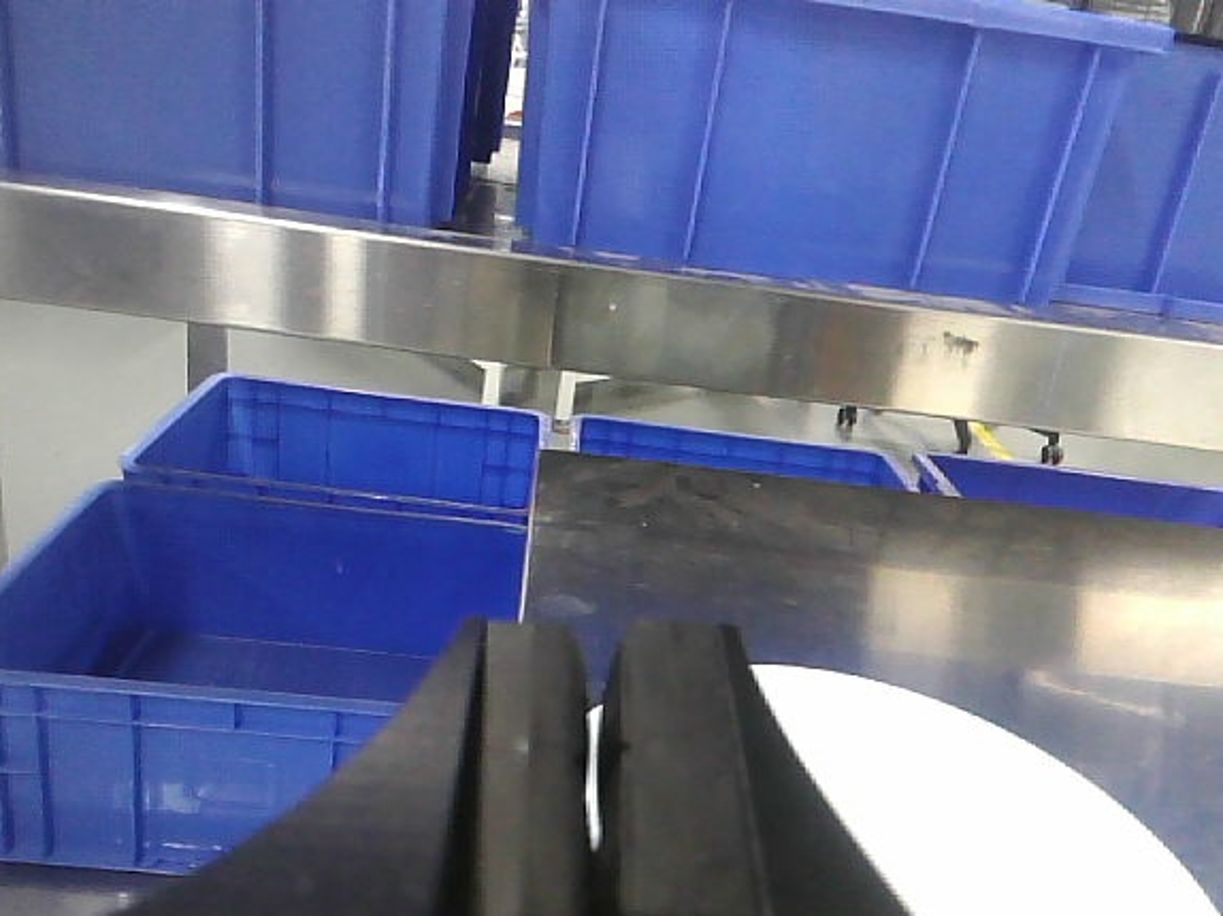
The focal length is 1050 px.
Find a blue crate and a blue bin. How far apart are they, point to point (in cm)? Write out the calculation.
Blue crate: at (84, 729), depth: about 76.2 cm
Blue bin: at (898, 143), depth: about 59.7 cm
Offset in the image plane: about 64.7 cm
Depth offset = 76.2 - 59.7 = 16.5 cm
Total distance = sqrt(offset in the image plane^2 + depth offset^2) = sqrt(64.7^2 + 16.5^2) = 66.8 cm
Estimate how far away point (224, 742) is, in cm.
76.9
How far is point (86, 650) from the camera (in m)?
1.012
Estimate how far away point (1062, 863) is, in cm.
29.7
